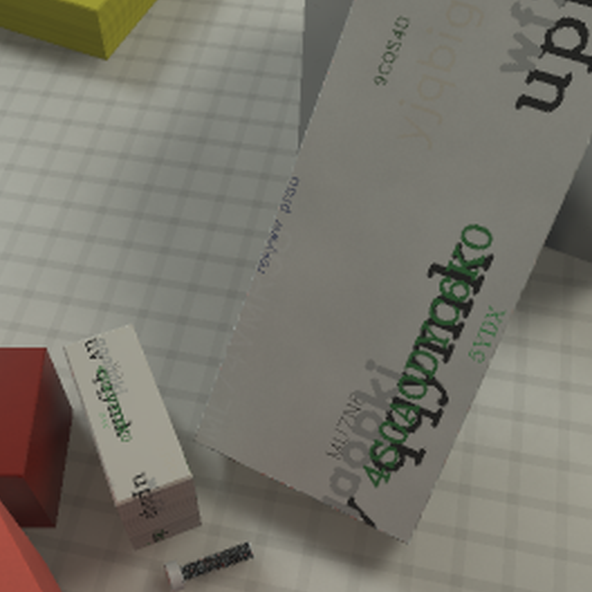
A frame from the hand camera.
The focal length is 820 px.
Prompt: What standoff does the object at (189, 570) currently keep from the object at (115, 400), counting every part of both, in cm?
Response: 0.9

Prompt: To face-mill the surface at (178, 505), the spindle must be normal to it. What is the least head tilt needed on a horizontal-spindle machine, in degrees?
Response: 0

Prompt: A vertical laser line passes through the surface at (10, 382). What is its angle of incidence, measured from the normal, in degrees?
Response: 0

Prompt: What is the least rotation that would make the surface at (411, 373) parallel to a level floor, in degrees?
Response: 41

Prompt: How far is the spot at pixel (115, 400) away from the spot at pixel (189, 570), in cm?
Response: 5.8

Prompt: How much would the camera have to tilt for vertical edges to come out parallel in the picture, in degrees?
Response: 54

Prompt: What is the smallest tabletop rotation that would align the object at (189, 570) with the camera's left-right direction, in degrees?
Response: 22

